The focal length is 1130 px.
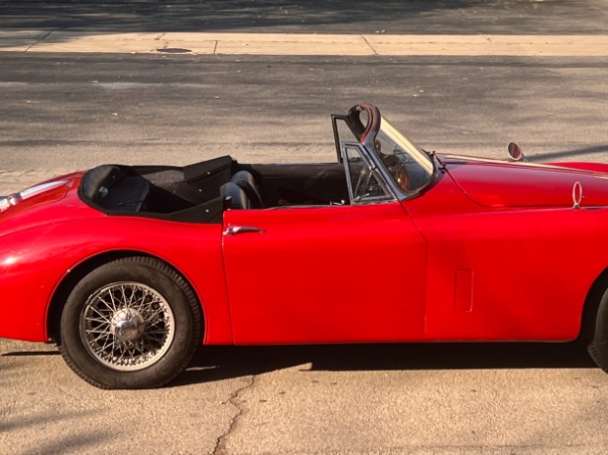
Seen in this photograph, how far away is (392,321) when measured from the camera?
5.29 metres

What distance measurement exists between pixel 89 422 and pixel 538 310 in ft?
6.95

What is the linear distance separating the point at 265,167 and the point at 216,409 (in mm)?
1635

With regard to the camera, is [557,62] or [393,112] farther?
[557,62]

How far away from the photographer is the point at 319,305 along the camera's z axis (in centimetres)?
527

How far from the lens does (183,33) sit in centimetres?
2172

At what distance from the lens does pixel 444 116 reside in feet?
43.7

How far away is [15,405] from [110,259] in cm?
79

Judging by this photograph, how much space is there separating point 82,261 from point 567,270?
2257 millimetres

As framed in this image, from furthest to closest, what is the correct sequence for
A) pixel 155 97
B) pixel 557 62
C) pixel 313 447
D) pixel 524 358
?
pixel 557 62 → pixel 155 97 → pixel 524 358 → pixel 313 447

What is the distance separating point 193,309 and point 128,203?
93 cm

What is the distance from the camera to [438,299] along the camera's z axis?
17.3ft

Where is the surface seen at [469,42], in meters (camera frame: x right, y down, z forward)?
(3.13, -3.49, 20.98)

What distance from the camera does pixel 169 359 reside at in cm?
533

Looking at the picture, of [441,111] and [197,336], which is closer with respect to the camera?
[197,336]

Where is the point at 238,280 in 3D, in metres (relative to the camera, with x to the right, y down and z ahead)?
(-0.30, 0.25, 5.24)

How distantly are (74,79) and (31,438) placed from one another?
1161cm

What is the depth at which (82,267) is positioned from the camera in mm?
5305

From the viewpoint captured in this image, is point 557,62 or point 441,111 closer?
point 441,111

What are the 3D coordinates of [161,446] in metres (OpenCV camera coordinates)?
(-0.60, 0.92, 4.82)

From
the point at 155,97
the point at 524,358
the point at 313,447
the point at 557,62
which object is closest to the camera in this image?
the point at 313,447

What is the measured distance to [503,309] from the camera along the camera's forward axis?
5275mm

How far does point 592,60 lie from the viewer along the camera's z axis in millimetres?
18608
